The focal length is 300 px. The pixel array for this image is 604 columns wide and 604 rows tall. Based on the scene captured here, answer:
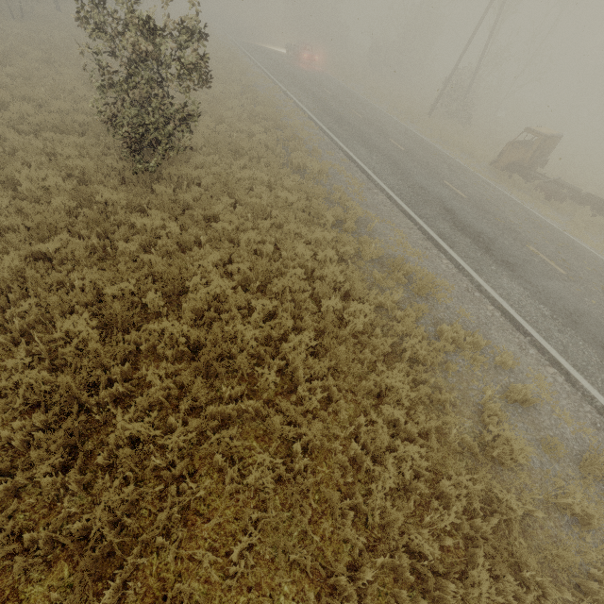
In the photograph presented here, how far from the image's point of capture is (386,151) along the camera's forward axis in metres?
15.4

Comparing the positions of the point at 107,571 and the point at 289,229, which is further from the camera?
the point at 289,229

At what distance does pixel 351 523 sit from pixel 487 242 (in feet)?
32.8

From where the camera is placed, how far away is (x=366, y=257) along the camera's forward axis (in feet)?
28.1

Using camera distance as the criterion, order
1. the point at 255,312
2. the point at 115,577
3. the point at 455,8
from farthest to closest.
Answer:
1. the point at 455,8
2. the point at 255,312
3. the point at 115,577

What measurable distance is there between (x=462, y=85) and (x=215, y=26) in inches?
1230

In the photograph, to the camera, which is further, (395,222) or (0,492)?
(395,222)

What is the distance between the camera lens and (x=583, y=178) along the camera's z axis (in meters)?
19.6

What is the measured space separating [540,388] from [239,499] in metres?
6.62

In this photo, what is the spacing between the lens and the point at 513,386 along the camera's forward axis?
20.0ft

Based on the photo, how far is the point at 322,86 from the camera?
23484 mm

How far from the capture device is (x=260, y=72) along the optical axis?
78.0ft

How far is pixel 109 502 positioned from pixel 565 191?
834 inches

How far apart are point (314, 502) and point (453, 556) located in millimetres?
2112

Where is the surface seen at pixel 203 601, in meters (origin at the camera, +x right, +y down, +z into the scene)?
(-1.12, 3.41, 3.44)

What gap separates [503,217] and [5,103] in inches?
747

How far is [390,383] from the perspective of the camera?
5613 mm

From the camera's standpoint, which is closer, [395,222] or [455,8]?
[395,222]

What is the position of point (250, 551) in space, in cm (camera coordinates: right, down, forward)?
(-67, 325, 393)

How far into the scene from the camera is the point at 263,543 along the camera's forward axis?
13.2 ft

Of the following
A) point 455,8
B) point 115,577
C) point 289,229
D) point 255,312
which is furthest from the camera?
point 455,8

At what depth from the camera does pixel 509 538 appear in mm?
4602
